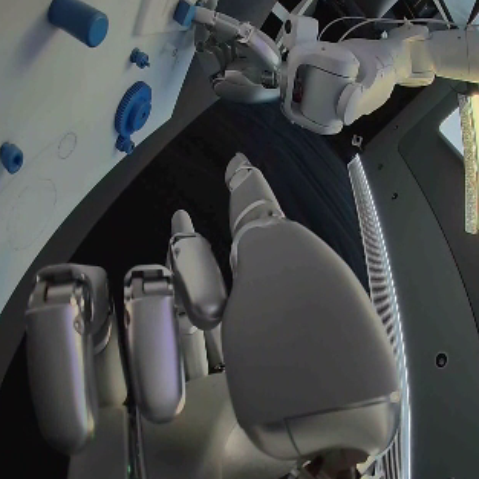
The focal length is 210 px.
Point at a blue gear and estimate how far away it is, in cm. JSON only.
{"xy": [135, 109], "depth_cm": 20.9}
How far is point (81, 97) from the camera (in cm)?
13.1
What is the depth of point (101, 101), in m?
0.162
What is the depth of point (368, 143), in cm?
247.0
